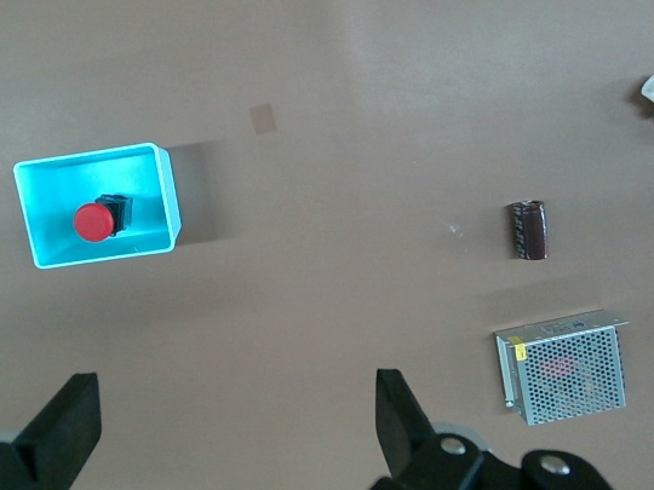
- up or down in the cam view to aim at the red button near (92, 223)
- up
- How far in the gripper's pointing direction does the red button near (92, 223) lie beyond the fingertips? A rough figure will do.
- about 0.29 meters
- lateral delta fingertips to the red button near (92, 223)
A rough figure will do.
- left: 0.16 meters
